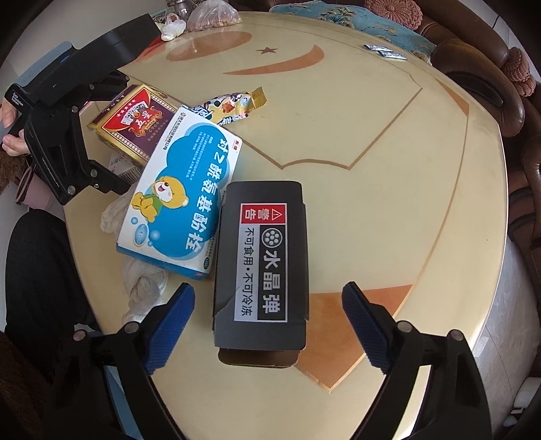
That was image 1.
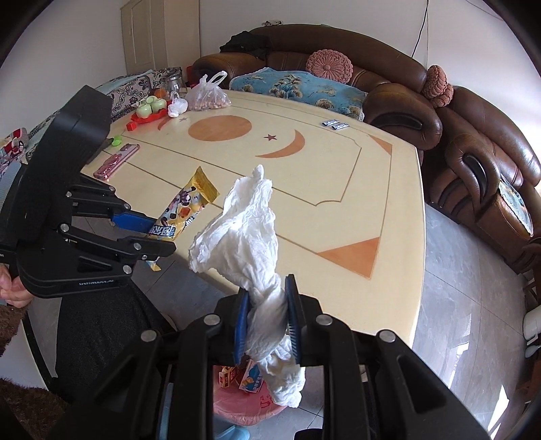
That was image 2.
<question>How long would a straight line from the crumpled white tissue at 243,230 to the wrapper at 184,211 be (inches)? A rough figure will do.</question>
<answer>3 inches</answer>
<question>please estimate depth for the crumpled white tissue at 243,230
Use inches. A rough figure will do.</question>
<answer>5 inches</answer>
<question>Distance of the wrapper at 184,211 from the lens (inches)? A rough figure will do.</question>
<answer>7 inches</answer>
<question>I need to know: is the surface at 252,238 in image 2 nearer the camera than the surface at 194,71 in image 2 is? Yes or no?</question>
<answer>Yes</answer>
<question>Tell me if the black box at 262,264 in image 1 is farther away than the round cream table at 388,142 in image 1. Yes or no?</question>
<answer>No</answer>
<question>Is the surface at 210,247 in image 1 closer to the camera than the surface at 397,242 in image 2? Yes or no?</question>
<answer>Yes</answer>
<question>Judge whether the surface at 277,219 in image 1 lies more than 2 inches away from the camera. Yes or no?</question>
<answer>Yes</answer>
